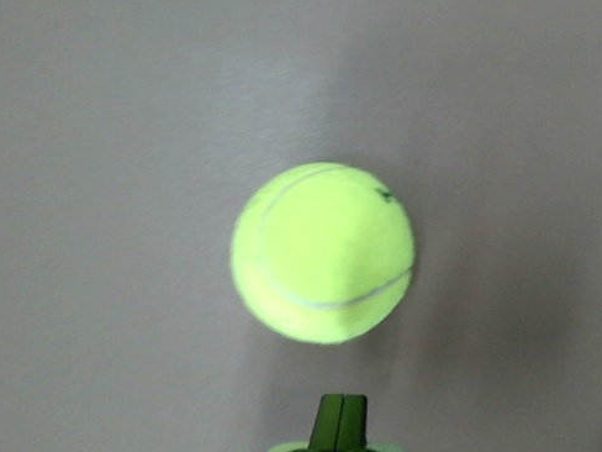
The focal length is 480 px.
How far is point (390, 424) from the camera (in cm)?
21.8
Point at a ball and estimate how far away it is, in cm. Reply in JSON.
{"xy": [323, 247], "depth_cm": 15.8}
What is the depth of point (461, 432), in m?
0.22
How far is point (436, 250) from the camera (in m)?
0.21
